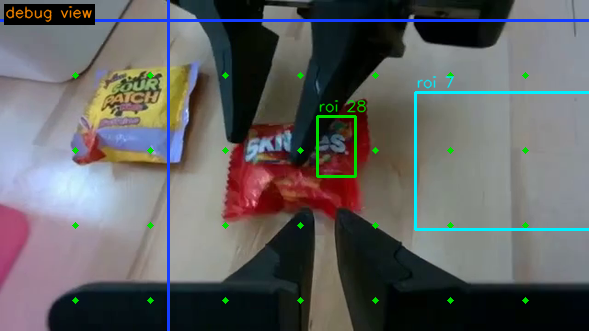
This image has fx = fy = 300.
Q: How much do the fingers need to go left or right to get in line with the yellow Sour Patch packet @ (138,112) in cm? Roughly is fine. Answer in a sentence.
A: Lining my fingers up with the yellow Sour Patch packet @ (138,112) takes a sideways move of 11 cm left.
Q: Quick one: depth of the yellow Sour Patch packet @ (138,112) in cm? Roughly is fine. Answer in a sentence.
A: From where the picture was taken, the yellow Sour Patch packet @ (138,112) is about 19 cm away.
